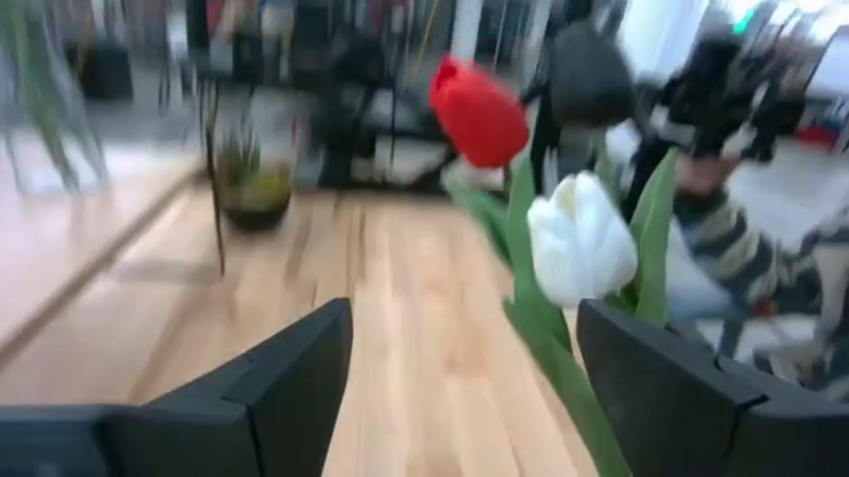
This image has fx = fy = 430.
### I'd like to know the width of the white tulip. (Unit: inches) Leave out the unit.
1.3

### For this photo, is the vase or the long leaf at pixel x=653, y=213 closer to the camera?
long leaf

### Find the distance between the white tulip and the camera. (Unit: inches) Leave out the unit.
5.4

